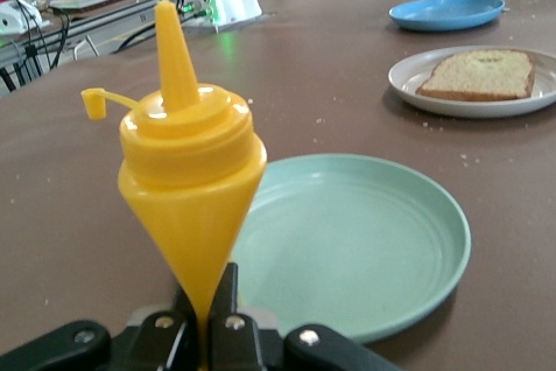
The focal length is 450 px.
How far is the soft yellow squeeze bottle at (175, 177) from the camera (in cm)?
12.2
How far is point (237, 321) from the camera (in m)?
0.117
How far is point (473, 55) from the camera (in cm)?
58.9
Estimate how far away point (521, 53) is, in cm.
55.8
